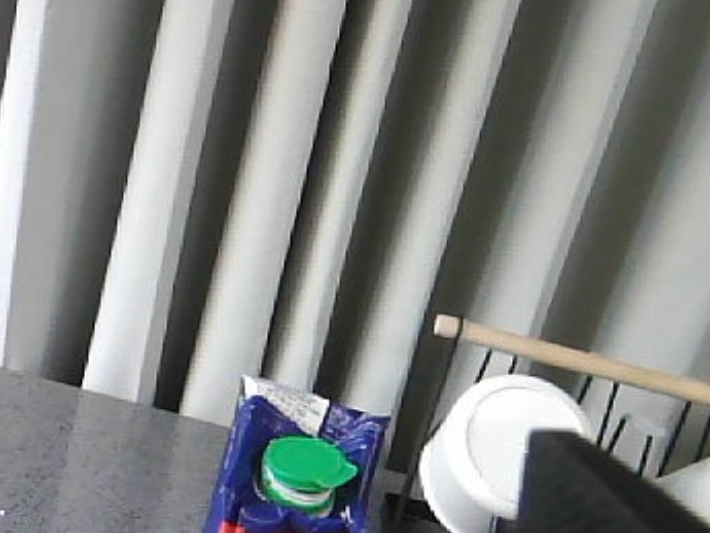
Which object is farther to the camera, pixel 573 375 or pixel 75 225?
pixel 75 225

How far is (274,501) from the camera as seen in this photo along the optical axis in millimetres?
374

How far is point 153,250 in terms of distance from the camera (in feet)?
2.603

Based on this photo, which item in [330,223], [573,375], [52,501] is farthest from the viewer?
[330,223]

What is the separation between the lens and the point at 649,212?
30.99 inches

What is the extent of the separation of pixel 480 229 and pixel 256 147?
186mm

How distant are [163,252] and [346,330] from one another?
0.165 metres

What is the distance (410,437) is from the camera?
837mm

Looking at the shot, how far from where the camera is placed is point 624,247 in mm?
804

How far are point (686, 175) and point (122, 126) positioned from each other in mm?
431

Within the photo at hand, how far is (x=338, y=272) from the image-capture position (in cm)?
80.5

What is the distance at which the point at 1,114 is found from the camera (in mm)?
760

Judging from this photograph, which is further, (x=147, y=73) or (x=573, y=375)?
(x=147, y=73)

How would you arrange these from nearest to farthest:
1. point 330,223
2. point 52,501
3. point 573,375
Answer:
point 52,501
point 573,375
point 330,223

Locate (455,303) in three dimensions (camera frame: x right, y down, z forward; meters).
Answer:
(0.080, 0.030, 0.818)

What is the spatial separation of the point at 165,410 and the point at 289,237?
19.3 cm

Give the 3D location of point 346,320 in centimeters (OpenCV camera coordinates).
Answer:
(-0.7, 4.4, 83.7)

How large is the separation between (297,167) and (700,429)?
0.337 m

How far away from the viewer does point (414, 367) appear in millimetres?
821

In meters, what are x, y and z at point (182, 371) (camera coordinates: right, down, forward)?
(-0.148, 0.090, 0.858)

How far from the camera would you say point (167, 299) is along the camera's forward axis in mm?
816

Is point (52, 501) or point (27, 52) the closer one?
point (52, 501)

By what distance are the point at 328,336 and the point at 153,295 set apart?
0.486 ft
